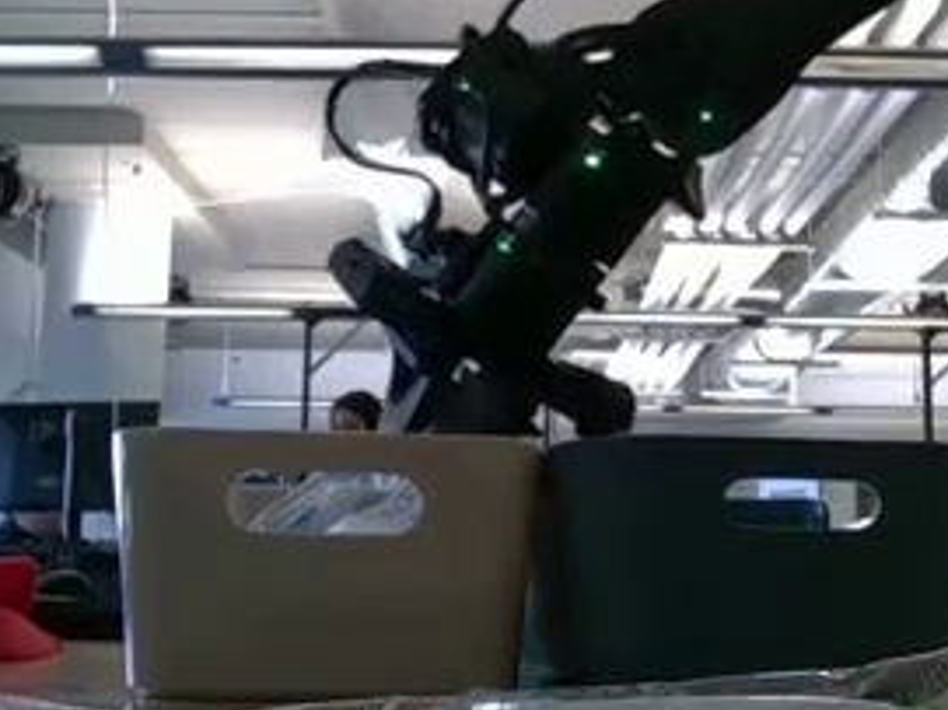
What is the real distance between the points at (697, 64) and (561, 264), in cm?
11.0
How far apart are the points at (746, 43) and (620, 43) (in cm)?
5.7
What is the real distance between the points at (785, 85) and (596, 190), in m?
0.107
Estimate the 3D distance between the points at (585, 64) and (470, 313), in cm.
12.9
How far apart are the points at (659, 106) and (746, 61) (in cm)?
4.5
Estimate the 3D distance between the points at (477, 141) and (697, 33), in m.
0.124
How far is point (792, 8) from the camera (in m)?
0.527
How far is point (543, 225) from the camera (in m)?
0.556
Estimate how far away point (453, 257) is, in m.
0.601
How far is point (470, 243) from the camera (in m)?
0.595
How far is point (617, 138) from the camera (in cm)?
54.8
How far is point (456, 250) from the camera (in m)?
0.603
